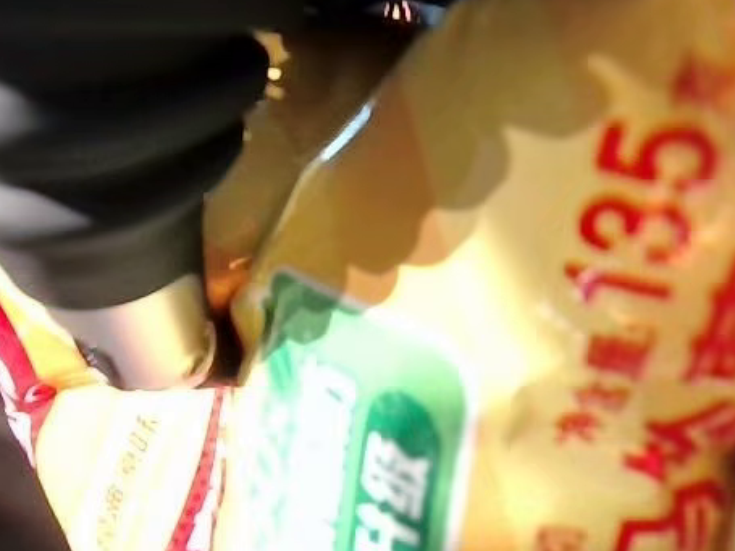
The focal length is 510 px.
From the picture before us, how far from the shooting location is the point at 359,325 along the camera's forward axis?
6.9 cm

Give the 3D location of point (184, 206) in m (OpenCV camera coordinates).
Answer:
(-0.025, -0.009, 0.069)

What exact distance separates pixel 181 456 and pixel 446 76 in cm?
9.4

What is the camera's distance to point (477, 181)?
6.5 centimetres

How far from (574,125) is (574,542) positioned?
5.0 centimetres

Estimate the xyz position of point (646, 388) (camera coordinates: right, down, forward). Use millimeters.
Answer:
(33, 13, 61)

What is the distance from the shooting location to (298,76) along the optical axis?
93mm

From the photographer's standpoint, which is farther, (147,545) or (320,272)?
(147,545)

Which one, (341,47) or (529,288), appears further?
(341,47)

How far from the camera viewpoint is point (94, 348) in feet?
0.287

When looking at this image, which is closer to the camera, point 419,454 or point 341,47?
point 419,454

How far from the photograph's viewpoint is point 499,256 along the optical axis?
0.209 feet

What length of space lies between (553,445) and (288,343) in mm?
38

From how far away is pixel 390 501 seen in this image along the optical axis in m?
0.067

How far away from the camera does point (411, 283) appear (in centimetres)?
6.8

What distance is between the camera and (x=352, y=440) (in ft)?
0.227

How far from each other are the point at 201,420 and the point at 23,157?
0.073 meters

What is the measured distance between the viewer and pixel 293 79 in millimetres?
93

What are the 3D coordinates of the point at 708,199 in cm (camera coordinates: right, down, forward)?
(3.8, -0.9, 5.9)

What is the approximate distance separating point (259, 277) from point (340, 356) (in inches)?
0.83
